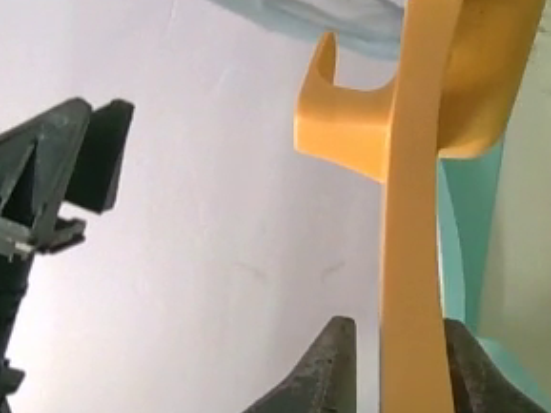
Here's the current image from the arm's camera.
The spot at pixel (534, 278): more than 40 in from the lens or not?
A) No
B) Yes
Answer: A) No
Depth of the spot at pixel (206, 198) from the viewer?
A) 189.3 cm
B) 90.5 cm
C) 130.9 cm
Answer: B) 90.5 cm
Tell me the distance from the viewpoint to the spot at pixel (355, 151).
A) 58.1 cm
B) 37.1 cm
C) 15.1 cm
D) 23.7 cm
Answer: C) 15.1 cm
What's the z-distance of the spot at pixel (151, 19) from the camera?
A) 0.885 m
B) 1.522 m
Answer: A) 0.885 m
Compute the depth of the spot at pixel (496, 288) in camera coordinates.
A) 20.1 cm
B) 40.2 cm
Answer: B) 40.2 cm
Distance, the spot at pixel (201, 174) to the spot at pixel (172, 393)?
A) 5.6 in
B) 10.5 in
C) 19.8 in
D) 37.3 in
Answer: B) 10.5 in
